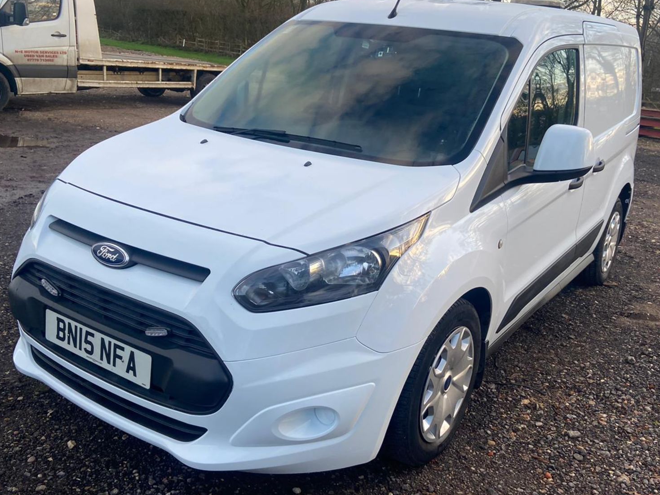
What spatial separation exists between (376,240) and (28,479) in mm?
1660

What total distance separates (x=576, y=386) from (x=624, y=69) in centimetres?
266

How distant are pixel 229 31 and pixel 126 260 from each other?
33.3 meters

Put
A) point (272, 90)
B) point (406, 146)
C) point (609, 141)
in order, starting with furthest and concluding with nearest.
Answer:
point (609, 141) > point (272, 90) > point (406, 146)

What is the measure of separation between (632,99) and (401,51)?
278 cm

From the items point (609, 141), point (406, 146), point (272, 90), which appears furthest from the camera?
point (609, 141)

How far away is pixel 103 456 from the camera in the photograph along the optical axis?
9.30 feet

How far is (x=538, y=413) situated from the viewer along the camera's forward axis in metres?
3.43

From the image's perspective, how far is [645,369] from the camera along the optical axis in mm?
3988

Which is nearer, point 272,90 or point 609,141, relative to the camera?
point 272,90

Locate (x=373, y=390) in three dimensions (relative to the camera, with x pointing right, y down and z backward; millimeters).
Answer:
(154, 505, -2365)

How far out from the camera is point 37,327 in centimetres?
269

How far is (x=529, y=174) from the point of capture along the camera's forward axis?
311 cm

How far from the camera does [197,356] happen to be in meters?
2.25

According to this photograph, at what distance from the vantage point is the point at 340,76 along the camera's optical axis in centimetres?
345

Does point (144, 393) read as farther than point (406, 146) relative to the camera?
No

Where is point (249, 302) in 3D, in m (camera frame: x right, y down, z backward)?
(-0.27, 0.18, -2.22)

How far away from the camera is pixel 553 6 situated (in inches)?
172

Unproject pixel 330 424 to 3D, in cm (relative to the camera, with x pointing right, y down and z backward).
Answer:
(0, 62, -235)

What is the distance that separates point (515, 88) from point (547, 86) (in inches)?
17.4

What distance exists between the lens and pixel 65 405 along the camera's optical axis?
10.4 feet

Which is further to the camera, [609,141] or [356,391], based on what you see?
[609,141]

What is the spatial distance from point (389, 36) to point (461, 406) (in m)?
1.96
